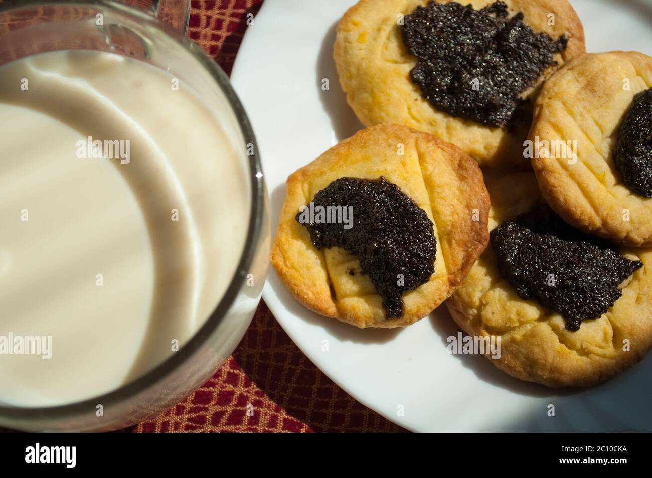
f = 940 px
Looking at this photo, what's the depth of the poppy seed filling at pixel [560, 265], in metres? 0.301
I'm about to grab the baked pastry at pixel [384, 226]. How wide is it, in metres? 0.073
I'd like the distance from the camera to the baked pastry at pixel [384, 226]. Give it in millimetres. 294
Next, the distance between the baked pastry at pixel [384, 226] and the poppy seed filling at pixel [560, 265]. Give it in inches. 2.3
